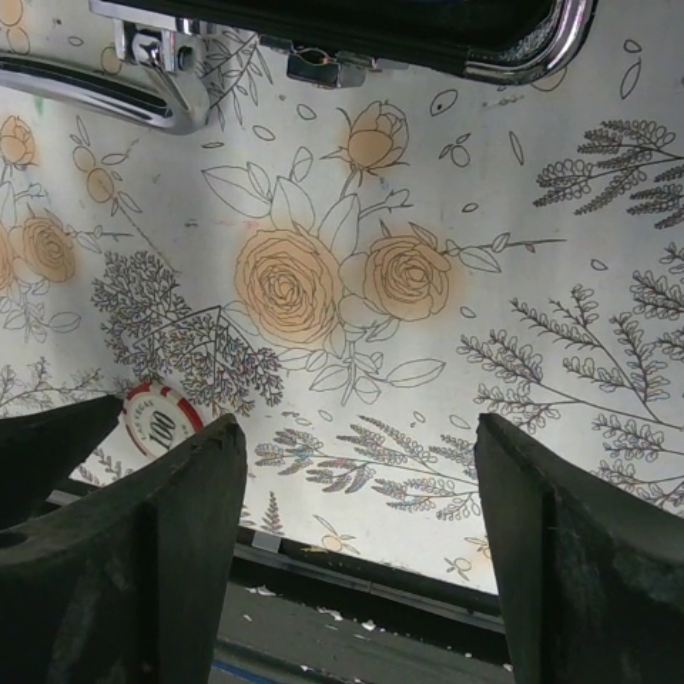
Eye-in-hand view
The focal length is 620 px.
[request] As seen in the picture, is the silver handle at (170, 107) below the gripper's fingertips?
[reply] no
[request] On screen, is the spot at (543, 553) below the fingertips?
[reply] yes
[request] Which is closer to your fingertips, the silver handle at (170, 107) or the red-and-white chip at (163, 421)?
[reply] the silver handle
